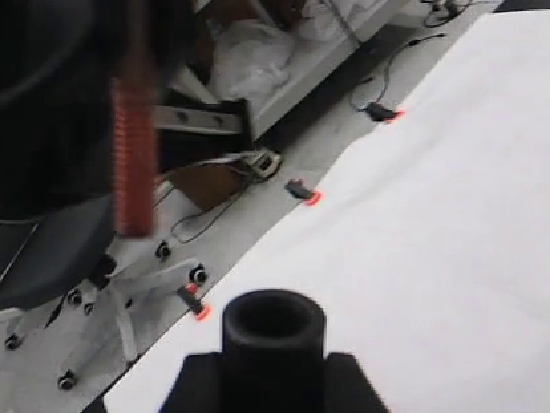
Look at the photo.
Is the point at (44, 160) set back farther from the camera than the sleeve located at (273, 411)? Yes
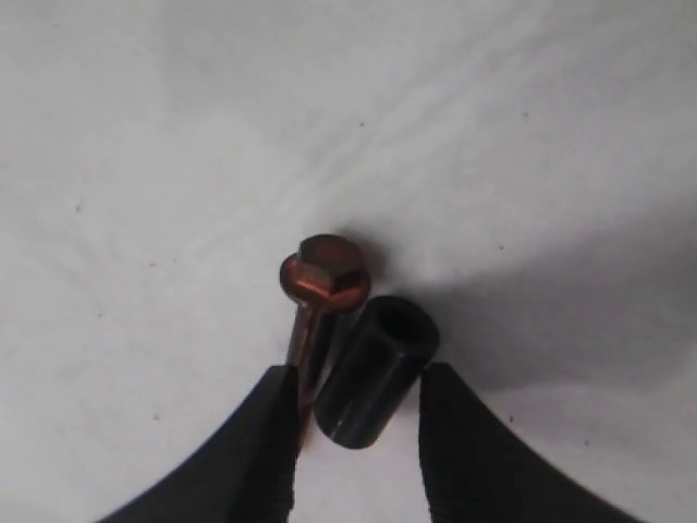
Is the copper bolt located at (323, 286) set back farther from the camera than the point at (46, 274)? No
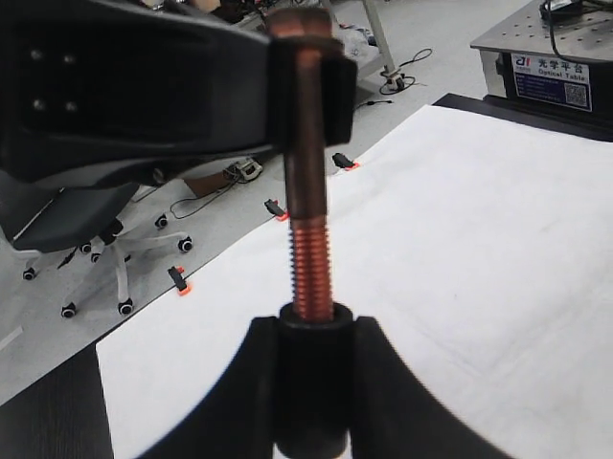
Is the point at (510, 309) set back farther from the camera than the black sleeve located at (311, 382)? Yes
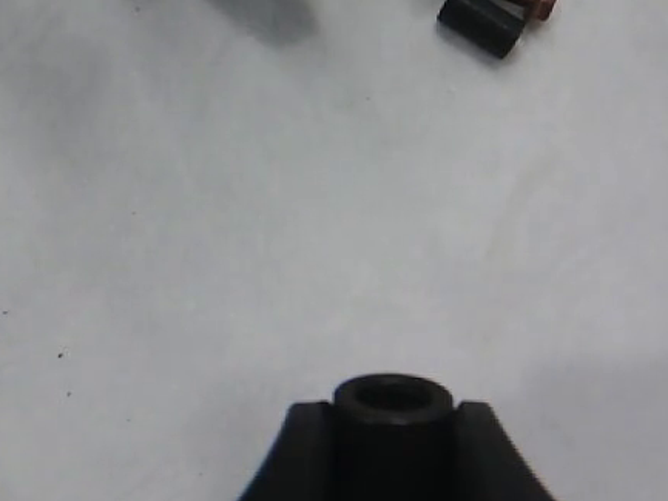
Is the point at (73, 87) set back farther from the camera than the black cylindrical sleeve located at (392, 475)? Yes
